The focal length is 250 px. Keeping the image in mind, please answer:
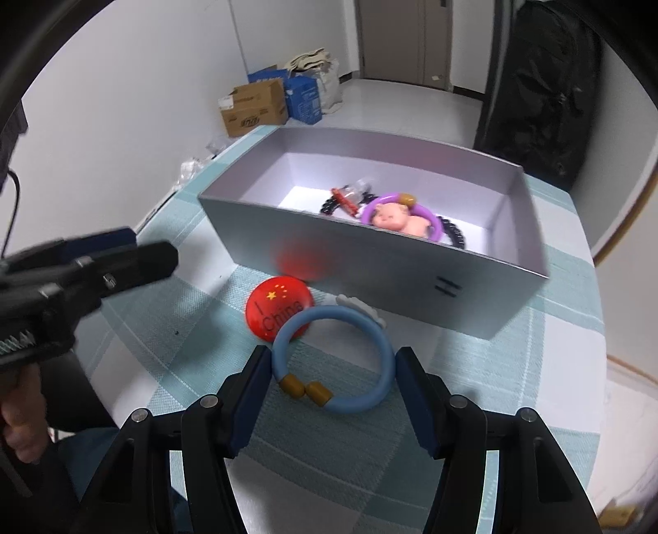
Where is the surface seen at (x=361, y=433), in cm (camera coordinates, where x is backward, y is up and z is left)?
(-10.8, -7.3, -1.3)

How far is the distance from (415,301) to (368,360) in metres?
0.039

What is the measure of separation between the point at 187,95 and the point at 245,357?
1165mm

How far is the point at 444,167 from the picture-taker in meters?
0.148

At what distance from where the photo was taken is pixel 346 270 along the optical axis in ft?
0.414

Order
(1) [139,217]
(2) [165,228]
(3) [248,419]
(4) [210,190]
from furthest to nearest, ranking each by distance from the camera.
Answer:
1. (1) [139,217]
2. (2) [165,228]
3. (4) [210,190]
4. (3) [248,419]

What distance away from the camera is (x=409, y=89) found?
1.595 m

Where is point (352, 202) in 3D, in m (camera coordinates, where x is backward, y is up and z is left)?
(-0.176, 0.060, -0.013)

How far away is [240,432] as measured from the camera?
6.7 centimetres

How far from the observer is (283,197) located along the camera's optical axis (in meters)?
0.208

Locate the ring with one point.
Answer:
(372,394)

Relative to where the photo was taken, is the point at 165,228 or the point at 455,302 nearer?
the point at 455,302

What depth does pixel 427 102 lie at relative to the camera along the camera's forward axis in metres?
1.390

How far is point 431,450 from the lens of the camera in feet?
0.199

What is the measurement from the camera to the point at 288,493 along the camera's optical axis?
9.3 cm

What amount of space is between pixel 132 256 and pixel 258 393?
7.7 centimetres

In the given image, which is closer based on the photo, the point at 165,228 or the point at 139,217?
the point at 165,228

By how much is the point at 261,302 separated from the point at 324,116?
153.5cm
